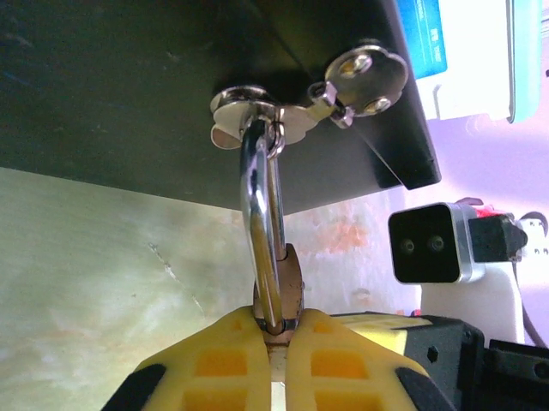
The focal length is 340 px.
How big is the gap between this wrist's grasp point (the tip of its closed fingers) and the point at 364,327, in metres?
0.05

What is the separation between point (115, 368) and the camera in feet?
0.35

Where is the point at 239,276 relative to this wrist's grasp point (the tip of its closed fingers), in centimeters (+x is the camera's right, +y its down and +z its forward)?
(-1.9, 0.7, 8.0)

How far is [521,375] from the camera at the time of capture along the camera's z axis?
0.448 feet

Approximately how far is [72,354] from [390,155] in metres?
0.11

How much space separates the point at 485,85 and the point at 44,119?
0.35m

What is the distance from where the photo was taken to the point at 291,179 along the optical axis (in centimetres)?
12.1

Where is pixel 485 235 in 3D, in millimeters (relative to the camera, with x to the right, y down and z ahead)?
(104, 15, 165)

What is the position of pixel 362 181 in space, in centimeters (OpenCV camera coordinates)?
(3.5, -0.9, 13.5)

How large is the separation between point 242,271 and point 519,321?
13.5cm

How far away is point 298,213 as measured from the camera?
252 millimetres

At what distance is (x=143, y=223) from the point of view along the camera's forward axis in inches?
4.96

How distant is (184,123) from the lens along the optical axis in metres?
0.07

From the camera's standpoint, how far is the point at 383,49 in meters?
0.05

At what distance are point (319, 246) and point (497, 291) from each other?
13.9 cm

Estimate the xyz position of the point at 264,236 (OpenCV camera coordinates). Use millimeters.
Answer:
(-2, 6, 63)

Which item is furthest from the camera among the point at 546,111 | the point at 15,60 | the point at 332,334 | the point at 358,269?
the point at 546,111

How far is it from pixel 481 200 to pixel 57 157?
71.3cm

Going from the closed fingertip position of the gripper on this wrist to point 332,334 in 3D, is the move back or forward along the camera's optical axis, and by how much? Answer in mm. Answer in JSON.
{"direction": "back", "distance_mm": 19}

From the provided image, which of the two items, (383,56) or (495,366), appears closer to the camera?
(383,56)

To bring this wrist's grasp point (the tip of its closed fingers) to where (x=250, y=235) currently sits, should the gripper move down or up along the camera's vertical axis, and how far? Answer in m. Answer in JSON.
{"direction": "up", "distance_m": 0.024}

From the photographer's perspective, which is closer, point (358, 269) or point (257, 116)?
point (257, 116)

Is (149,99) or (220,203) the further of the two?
(220,203)

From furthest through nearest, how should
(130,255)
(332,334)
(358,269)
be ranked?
(358,269) → (130,255) → (332,334)

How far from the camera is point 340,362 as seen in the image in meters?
0.07

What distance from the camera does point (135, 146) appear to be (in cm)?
8.4

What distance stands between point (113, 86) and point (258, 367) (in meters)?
0.06
